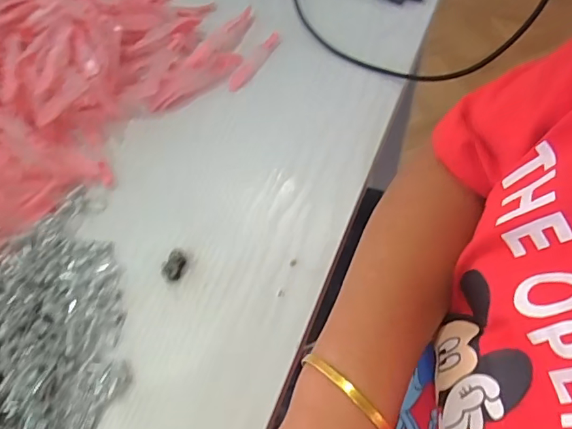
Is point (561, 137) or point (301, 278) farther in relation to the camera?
point (301, 278)

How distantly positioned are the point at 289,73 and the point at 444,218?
0.244 metres

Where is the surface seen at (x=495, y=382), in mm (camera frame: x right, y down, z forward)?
(106, 85, 235)

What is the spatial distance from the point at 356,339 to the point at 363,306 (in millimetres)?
20

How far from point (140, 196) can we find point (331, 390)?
255 millimetres

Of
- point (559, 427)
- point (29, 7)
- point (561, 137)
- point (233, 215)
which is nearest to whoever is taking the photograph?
point (559, 427)

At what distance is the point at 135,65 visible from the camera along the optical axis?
473mm

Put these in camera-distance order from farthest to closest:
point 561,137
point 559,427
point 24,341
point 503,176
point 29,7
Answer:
point 29,7 → point 24,341 → point 503,176 → point 561,137 → point 559,427

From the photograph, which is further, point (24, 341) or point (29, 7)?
point (29, 7)

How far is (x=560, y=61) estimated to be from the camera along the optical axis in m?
0.254

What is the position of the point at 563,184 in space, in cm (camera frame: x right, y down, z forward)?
(13.4, -1.5, 22.3)

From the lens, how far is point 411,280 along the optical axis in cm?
26.8

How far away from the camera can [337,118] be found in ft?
1.466

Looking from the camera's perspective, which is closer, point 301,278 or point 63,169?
point 301,278

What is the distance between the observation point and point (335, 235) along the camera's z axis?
1.270 ft

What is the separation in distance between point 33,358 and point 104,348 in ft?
0.147

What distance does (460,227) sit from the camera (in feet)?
0.939

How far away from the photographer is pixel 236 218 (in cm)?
40.0

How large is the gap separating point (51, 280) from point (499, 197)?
0.324m

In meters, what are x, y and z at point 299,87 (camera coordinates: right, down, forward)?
(0.013, -0.121, 0.461)

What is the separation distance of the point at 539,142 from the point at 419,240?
0.278 feet

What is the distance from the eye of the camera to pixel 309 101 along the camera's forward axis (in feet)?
1.502

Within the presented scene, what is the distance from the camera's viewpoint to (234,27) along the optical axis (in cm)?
48.9
